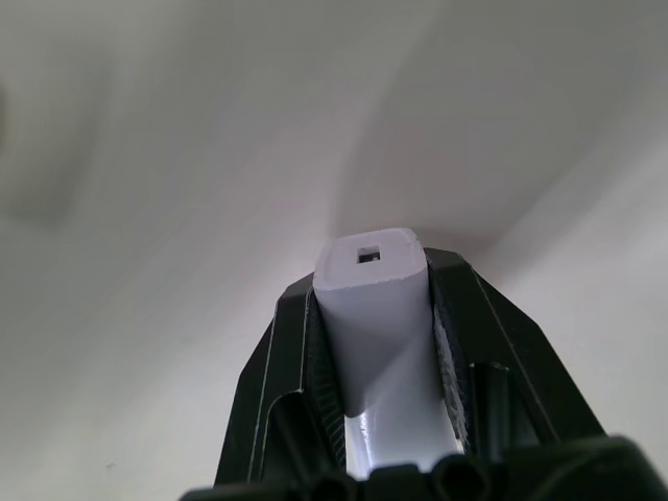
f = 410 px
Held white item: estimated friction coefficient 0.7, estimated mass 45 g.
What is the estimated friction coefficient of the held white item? The estimated friction coefficient of the held white item is 0.7.
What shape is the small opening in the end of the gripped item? The small opening is roughly rectangular.
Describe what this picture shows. A black gripper holds a white plastic item with a small opening in its end, above a plain pale surface.
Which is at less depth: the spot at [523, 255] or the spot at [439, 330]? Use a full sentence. Of the spot at [439, 330] and the spot at [523, 255], the one nearer the lens is the spot at [439, 330].
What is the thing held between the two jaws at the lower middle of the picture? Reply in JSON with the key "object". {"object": "white plastic block with a small slot in its end"}
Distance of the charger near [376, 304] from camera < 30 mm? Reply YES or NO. NO
